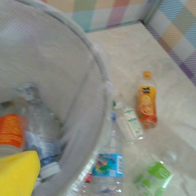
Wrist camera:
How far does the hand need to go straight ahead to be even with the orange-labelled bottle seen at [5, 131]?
Along where the gripper points, the separation between its tips and the orange-labelled bottle seen at [5, 131] is 162 millimeters.
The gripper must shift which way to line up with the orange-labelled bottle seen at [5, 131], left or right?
Relative to the gripper, the orange-labelled bottle seen at [5, 131] is on the left.
